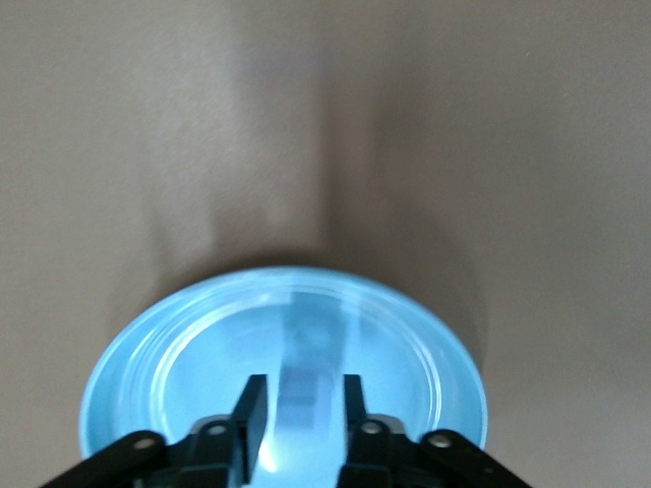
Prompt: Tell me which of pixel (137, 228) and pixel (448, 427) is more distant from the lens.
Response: pixel (448, 427)

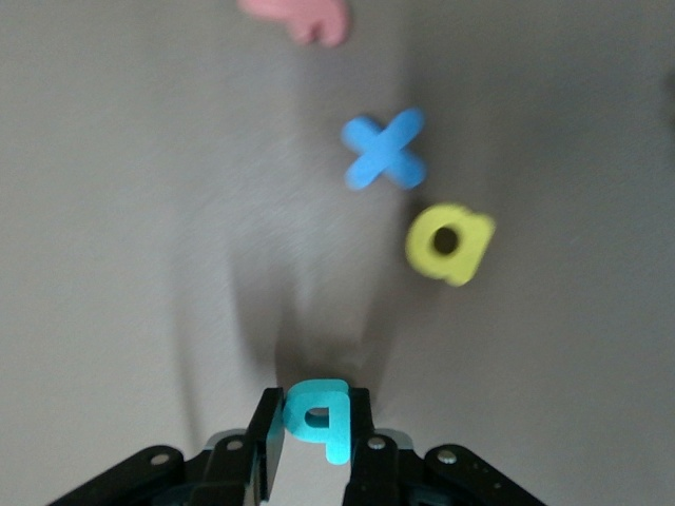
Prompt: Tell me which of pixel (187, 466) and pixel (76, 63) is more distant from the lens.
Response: pixel (76, 63)

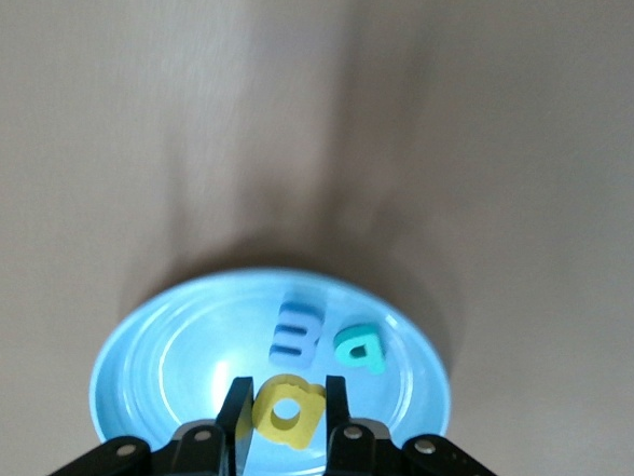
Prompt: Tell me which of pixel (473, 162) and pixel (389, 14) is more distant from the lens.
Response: pixel (473, 162)

